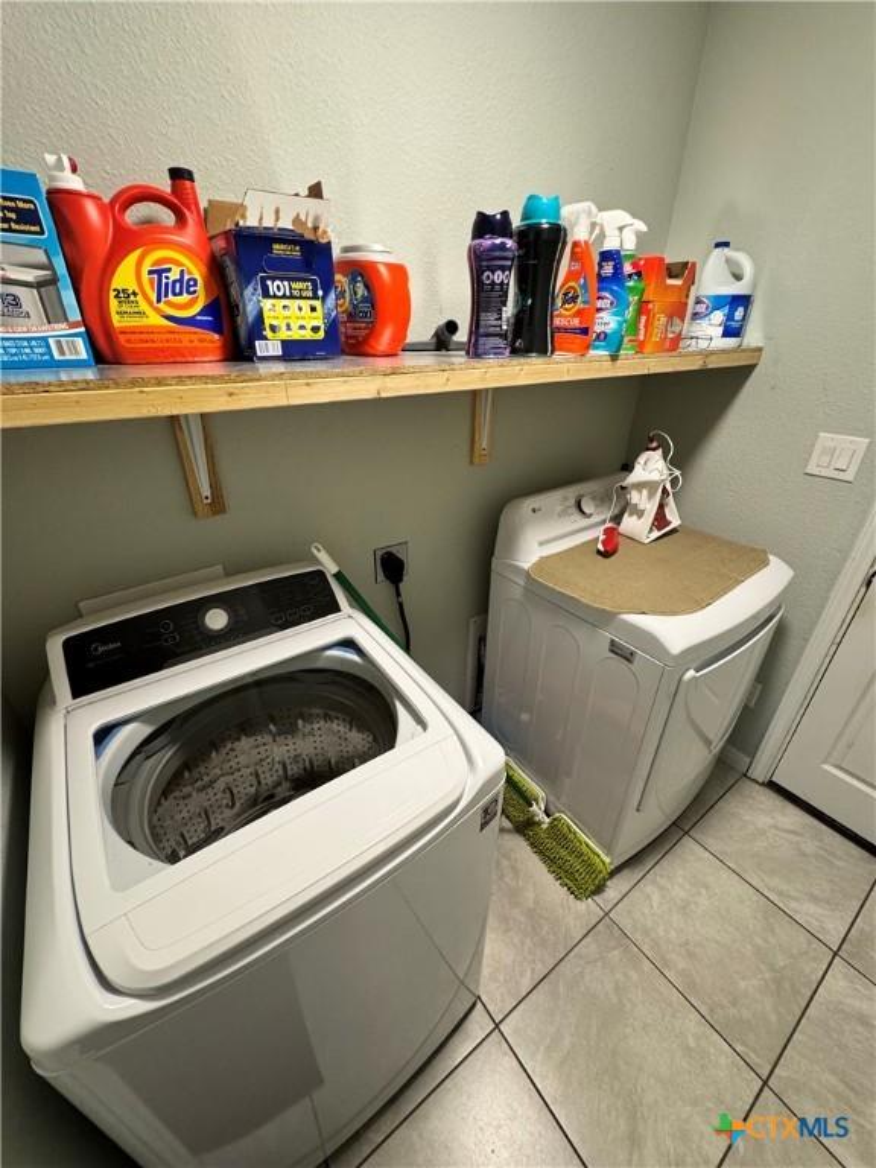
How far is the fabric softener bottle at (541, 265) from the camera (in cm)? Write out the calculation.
Endpoints: (542, 195), (535, 355)
Actual span: about 33.7 cm
Span in pixels = sqrt((542 - 535)^2 + (355 - 195)^2) = 160 px
Focal length: about 470 px
Depth = focal length * actual span / span in pixels = 470 * 33.7 / 160 = 99.0 cm
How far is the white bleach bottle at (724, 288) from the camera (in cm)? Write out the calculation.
Endpoints: (727, 240), (698, 349)
Actual span: about 32.0 cm
Span in pixels = sqrt((727 - 698)^2 + (349 - 240)^2) = 113 px
Depth = focal length * actual span / span in pixels = 470 * 32.0 / 113 = 133.1 cm
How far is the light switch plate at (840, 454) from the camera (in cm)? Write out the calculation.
Endpoints: (810, 453), (861, 463)
Actual span: about 14.8 cm
Span in pixels = sqrt((861 - 810)^2 + (463 - 453)^2) = 52 px
Depth = focal length * actual span / span in pixels = 470 * 14.8 / 52 = 133.8 cm
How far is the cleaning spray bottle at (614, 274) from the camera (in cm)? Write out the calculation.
Endpoints: (616, 209), (608, 356)
Actual span: about 34.3 cm
Span in pixels = sqrt((616 - 608)^2 + (356 - 209)^2) = 147 px
Depth = focal length * actual span / span in pixels = 470 * 34.3 / 147 = 109.7 cm
